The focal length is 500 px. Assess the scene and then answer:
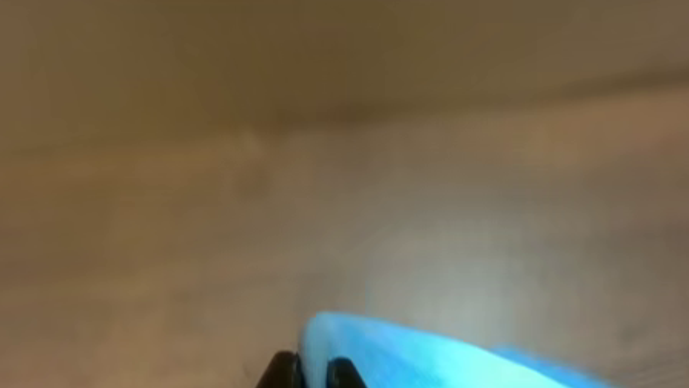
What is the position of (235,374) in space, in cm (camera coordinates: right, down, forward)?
(-10.4, 17.2, 46.5)

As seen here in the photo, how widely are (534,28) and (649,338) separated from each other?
0.30 meters

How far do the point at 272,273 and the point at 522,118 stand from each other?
32.4 centimetres

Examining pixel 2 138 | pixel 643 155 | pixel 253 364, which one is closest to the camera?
pixel 253 364

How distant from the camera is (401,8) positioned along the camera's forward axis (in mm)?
386

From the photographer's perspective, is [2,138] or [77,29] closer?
[77,29]

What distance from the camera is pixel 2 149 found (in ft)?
1.74

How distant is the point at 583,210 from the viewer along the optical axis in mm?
525

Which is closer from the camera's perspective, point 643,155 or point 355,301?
point 355,301

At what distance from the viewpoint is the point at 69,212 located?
20.95 inches

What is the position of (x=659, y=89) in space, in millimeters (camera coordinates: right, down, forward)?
(353, -117, 578)

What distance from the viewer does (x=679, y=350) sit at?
18.50 inches

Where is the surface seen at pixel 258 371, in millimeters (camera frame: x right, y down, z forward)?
(-82, 169, 466)

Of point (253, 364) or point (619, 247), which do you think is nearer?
point (253, 364)

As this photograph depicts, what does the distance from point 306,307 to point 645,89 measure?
1.469 feet

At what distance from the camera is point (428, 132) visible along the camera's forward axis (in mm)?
562

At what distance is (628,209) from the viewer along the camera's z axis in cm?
52.4

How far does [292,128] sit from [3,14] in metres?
0.29

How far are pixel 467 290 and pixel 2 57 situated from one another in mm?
455

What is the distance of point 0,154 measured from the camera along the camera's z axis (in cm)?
53.7

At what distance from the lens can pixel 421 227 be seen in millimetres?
520

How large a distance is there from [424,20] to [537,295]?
0.922ft

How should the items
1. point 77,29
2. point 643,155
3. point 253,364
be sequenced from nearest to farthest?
point 77,29
point 253,364
point 643,155
